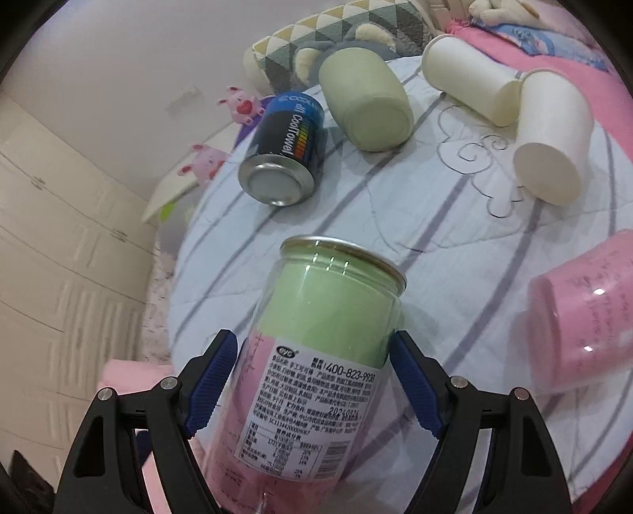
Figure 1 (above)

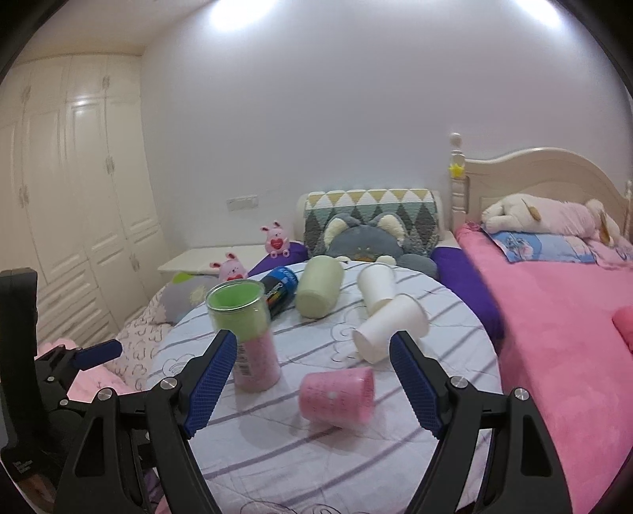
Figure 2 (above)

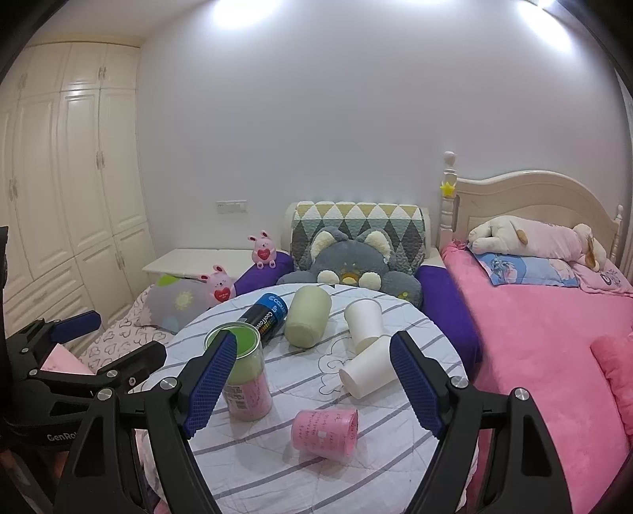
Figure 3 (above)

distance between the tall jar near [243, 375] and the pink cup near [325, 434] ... 10.9 centimetres.
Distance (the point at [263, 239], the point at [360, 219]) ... 46.3 centimetres.
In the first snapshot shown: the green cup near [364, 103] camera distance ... 14.6 centimetres.
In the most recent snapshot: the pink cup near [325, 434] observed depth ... 21.3 centimetres.
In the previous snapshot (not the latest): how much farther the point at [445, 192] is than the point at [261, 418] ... 85.6 centimetres.
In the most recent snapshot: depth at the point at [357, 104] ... 100.7 centimetres.
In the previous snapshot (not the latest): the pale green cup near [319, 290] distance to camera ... 38.9 centimetres.
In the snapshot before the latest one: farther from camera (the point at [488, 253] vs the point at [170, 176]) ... The point at [170, 176].
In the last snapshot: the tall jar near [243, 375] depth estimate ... 24.3 centimetres.
